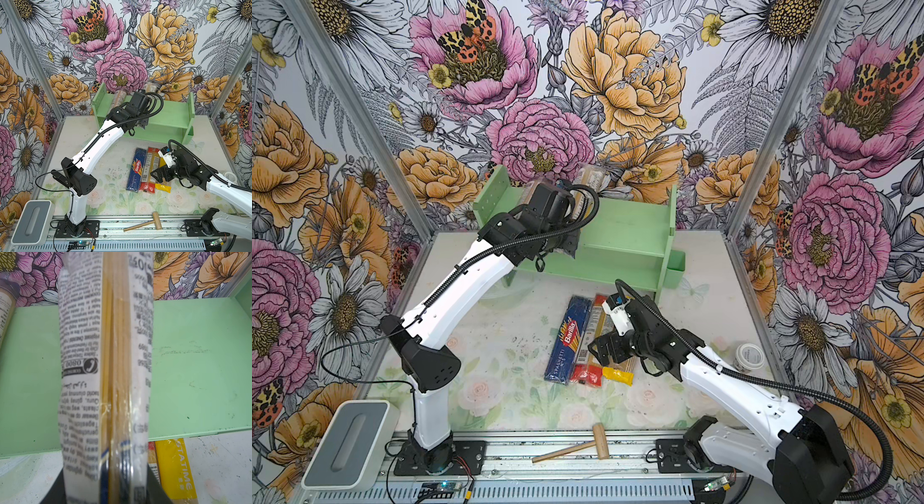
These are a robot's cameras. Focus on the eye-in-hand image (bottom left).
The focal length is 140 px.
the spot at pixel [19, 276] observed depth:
27.3 cm
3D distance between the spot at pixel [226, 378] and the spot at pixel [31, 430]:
23.9 cm
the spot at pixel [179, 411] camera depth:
17.2 cm
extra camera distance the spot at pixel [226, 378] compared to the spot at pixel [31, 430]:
6.5 cm
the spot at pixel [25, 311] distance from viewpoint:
19.4 cm
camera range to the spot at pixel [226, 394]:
19.1 cm
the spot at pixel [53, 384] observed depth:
15.9 cm
